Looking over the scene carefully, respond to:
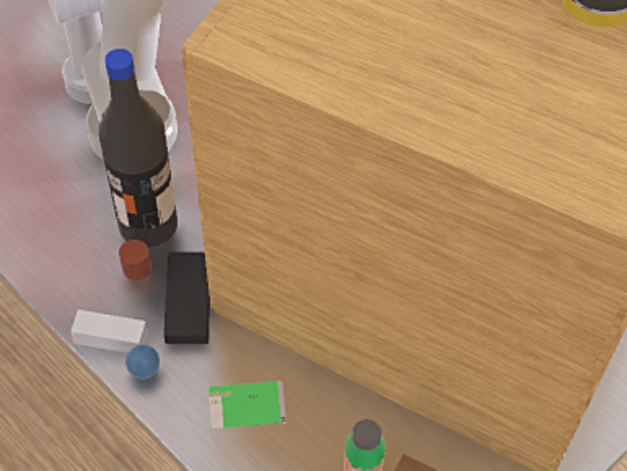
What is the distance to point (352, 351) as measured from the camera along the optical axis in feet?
4.411

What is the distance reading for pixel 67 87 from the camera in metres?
1.627

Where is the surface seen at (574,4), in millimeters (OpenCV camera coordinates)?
(235, -208, 1099)

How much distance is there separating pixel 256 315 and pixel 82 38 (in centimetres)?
44.6

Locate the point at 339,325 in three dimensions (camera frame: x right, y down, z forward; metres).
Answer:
(0.028, 0.098, 1.315)

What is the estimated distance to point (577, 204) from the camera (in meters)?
0.988

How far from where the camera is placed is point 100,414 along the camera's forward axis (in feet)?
6.721

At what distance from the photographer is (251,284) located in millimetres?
1348

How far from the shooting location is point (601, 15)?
109.1 centimetres

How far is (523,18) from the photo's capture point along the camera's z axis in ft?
3.633

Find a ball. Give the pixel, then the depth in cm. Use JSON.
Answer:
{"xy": [142, 360], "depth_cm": 136.7}

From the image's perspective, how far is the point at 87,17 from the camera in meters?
1.526
